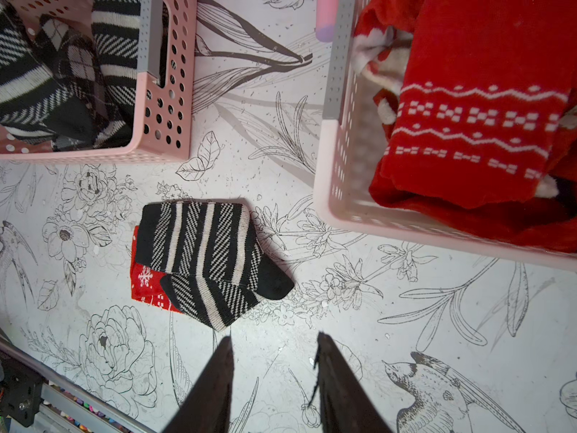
The fingertips will meet the red socks at <478, 123> after a gripper-frame move of 11.8 centimeters to the right, 6.8 centimeters up and 8.8 centimeters forward.
For the fingertips to be even with the red sock at <145, 281>, the arm must advance 16.1 centimeters.
To be in line with the red sock at <145, 281>, the fingertips should slide 15.5 centimeters to the left.
